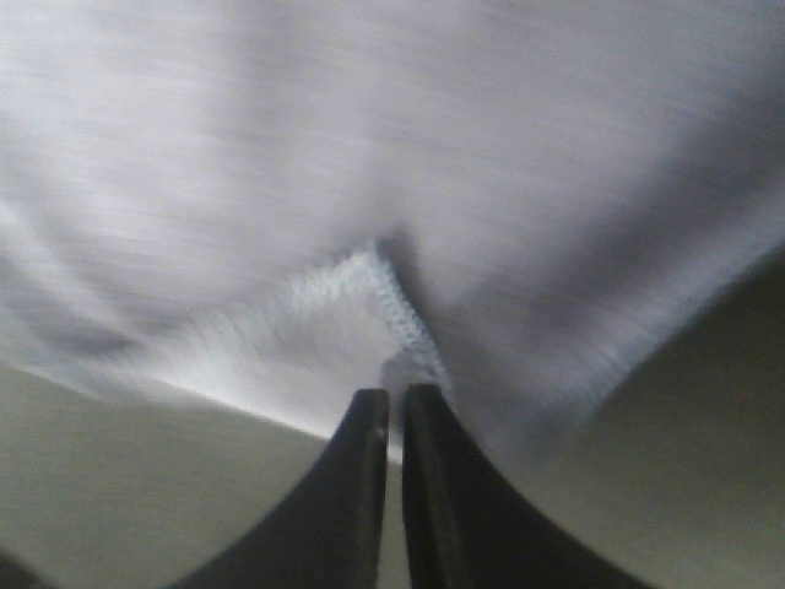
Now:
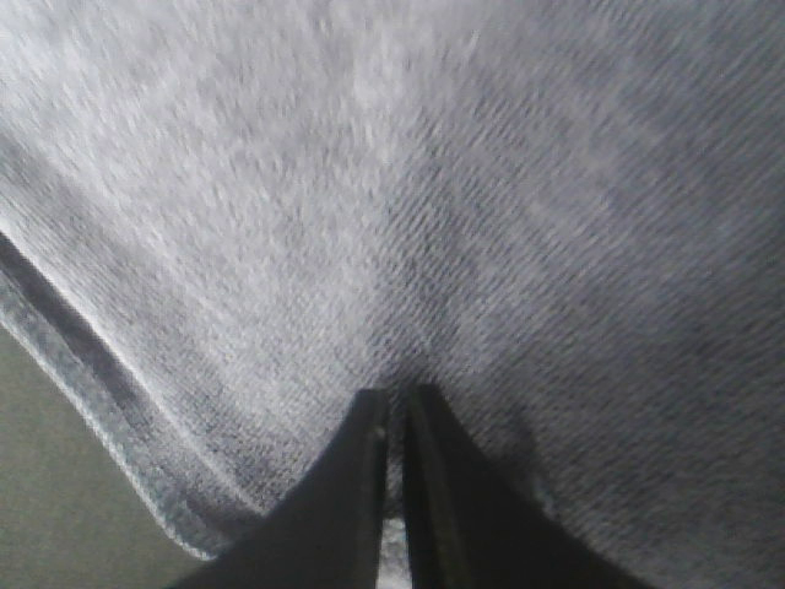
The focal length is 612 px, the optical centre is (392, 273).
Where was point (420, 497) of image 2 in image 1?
on the gripper
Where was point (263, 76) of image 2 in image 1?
out of view
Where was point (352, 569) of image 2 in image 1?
on the gripper
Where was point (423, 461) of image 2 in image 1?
on the gripper
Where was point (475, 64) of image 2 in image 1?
out of view
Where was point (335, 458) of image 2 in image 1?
on the gripper
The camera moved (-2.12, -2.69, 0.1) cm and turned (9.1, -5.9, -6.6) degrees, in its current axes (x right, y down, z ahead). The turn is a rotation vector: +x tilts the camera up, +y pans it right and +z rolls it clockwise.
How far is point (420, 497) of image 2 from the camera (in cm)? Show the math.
Same point in image 1: it moves with the camera, so can't triangulate
Estimated depth ~ 9.4 cm
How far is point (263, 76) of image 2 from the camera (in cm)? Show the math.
Same point in image 1: out of view, so can't triangulate
Estimated depth ~ 12.4 cm
